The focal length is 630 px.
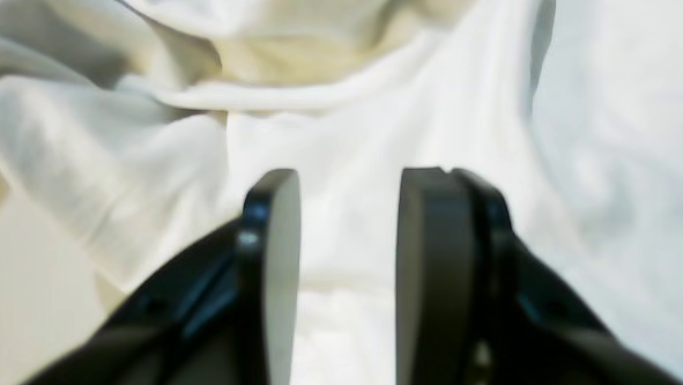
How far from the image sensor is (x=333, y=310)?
26.1cm

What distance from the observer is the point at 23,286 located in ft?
1.162

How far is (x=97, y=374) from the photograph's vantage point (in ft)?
0.226

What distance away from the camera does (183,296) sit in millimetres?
86

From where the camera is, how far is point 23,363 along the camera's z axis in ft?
1.050

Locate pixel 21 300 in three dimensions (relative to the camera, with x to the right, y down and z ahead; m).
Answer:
(-0.175, 0.060, 0.349)

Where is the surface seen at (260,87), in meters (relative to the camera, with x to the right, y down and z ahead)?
(-0.044, -0.057, 0.356)

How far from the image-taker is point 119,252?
0.329 meters

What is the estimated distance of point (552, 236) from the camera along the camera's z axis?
0.240 m

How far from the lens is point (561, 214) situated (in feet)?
0.793

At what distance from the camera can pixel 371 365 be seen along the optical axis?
244mm
